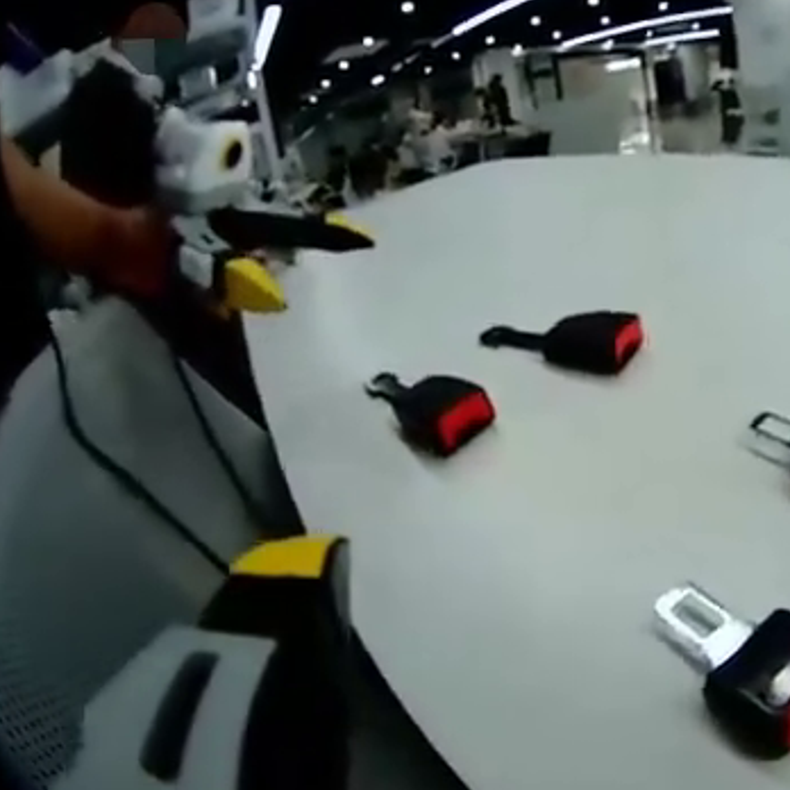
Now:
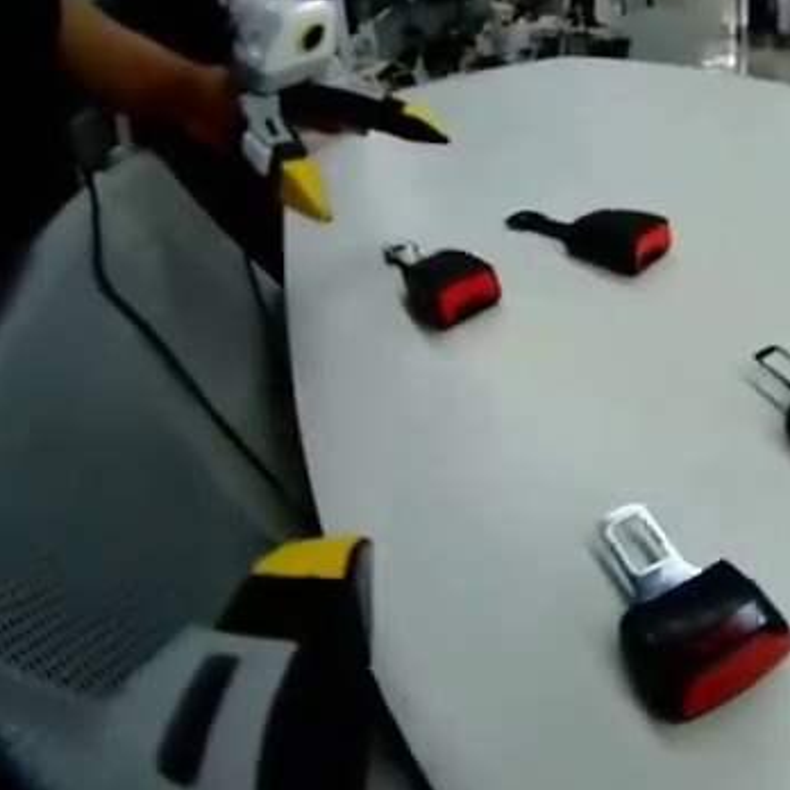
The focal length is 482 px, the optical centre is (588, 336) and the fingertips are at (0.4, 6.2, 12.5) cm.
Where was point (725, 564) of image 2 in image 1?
[781, 611]
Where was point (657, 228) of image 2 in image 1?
[629, 324]
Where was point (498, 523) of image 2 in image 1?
[554, 628]
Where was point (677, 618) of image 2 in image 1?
[755, 669]
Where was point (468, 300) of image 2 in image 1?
[466, 424]
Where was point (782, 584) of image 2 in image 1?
out of view
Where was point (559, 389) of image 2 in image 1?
[576, 493]
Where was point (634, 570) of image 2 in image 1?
[700, 640]
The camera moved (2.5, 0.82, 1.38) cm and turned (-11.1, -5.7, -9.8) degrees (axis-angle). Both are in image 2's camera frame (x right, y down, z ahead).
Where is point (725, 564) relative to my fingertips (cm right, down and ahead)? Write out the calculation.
In image 1: (781, 611)
Lens distortion: too large to triangulate
Estimated depth ≈ 15.0 cm
Right of the camera ≈ 4.8 cm
Down from the camera ≈ 7.9 cm
From the fingertips = (right, down, depth) - fingertips = (4.8, 7.9, 15.0) - (0.4, 6.2, 12.5) = (4.4, 1.7, 2.5) cm
Between the fingers? no
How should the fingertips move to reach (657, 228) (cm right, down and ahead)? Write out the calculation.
In image 1: (629, 324)
Lens distortion: small
Without the rotation = (629, 324) rotated by (11.1, 5.7, 9.8) degrees = (689, 240)
Parallax in x = 689 - 657 = 32 px
Pixels from centre = 689 - 588 = 101 px
Depth = (focal length · move right - pixels from centre · move ahead) / parallax = (482 · 2.5 - 101 · 1.38) / 32 = (1205 - 139.38) / 32 = 1065.62 / 32 = 33.3 cm
Right of the camera ≈ 4.9 cm
Down from the camera ≈ -7.7 cm
From the fingertips = (right, down, depth) - fingertips = (4.9, -7.7, 33.3) - (0.4, 6.2, 12.5) = (4.5, -13.9, 20.8) cm
Between the fingers? no
